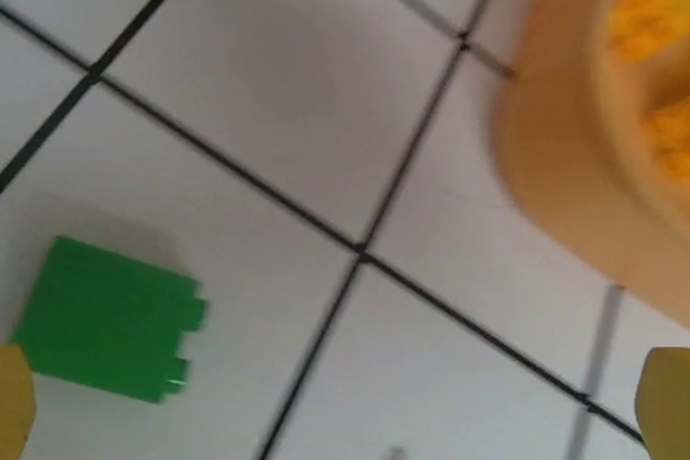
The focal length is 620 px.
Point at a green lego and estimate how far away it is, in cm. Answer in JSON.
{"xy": [106, 319], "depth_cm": 15.1}
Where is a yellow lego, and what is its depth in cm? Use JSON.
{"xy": [662, 5], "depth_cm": 25.4}
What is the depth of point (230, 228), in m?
0.19
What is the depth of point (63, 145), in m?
0.17
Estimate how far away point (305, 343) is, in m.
0.18
